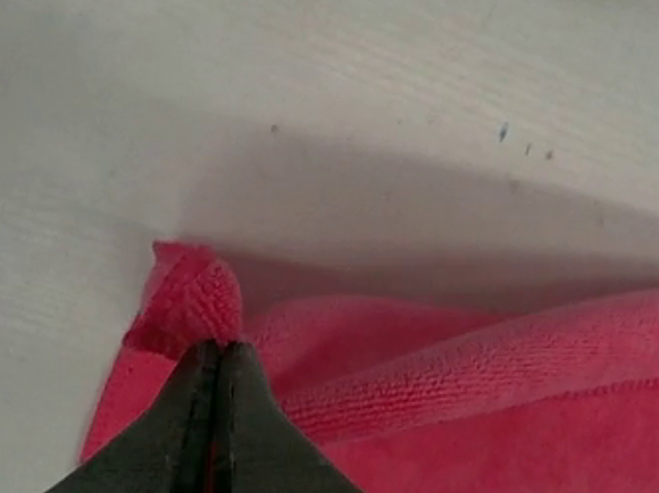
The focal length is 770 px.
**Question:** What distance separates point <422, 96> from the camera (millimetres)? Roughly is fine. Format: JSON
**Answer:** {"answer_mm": 259}

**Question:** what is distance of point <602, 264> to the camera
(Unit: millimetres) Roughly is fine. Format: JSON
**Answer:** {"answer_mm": 282}

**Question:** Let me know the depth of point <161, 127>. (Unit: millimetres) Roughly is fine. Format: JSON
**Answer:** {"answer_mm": 249}

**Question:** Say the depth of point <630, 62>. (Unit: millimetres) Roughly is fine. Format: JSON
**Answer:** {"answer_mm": 267}

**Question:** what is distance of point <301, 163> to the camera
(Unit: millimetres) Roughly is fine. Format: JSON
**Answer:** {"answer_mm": 258}

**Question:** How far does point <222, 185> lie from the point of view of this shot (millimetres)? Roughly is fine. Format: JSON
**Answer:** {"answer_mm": 256}

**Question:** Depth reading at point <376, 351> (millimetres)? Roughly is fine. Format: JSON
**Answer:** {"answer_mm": 260}

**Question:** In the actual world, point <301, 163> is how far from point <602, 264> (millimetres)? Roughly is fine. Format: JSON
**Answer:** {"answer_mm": 114}

